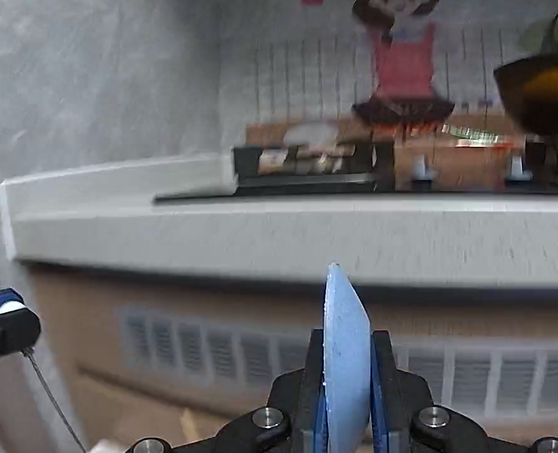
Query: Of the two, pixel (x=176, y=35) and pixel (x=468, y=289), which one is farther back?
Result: pixel (x=176, y=35)
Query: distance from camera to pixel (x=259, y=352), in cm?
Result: 34.0 centimetres
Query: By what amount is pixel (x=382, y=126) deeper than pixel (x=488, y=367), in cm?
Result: 54.5 centimetres
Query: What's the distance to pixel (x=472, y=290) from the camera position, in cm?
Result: 25.6 centimetres
